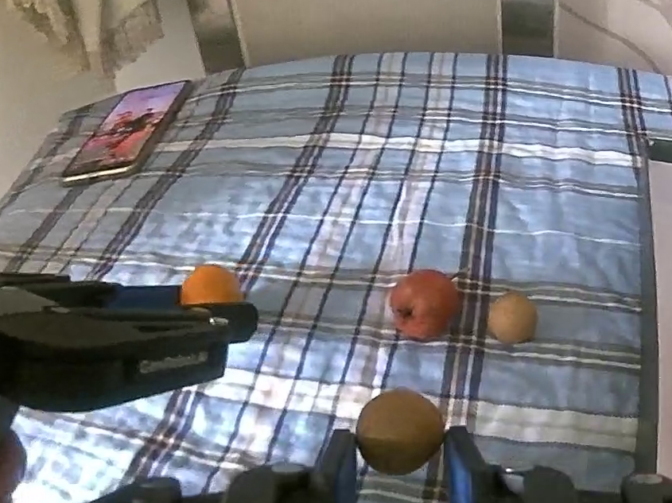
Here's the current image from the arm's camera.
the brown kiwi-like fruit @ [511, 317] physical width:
2.2 cm
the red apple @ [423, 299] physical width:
3.1 cm
